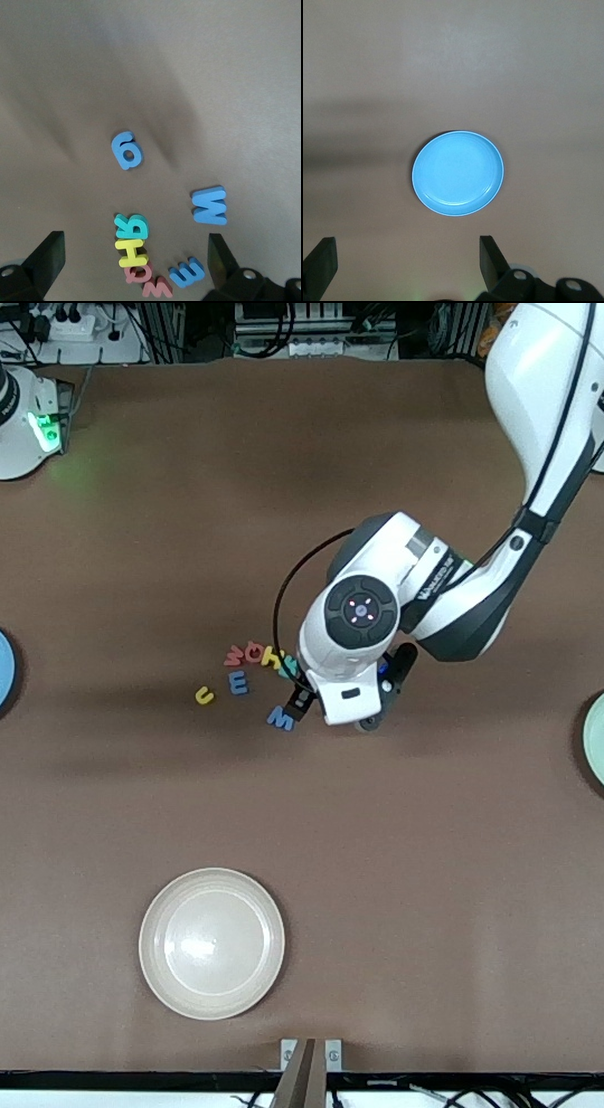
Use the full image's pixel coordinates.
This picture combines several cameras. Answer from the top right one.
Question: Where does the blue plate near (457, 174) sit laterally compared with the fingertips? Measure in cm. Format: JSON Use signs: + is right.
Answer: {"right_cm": 8.7}

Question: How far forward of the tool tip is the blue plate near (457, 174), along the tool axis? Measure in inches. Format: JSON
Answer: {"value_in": 14.6}

